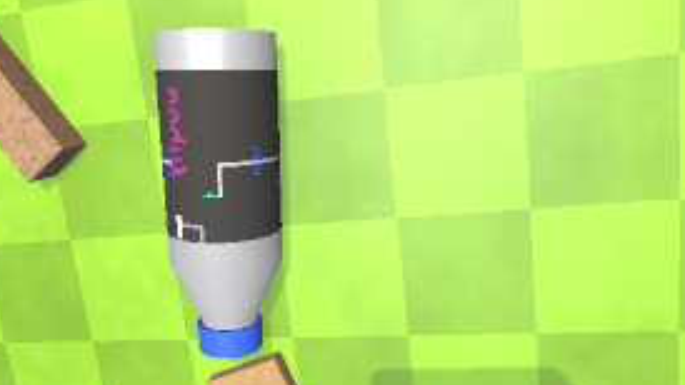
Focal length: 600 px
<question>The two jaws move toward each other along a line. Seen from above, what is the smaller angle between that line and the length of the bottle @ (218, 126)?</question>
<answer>90°</answer>
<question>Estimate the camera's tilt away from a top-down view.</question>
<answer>16°</answer>
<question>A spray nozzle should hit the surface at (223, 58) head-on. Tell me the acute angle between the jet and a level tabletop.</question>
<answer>61°</answer>
